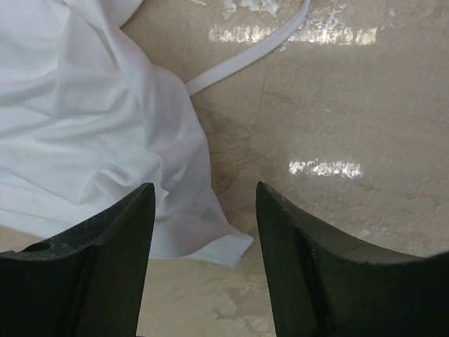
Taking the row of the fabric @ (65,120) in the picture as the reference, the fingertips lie below it.
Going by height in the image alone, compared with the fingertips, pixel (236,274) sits lower.
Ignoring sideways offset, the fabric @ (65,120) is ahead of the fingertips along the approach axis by 4.0 centimeters.
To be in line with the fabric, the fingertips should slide 7.7 centimeters left.
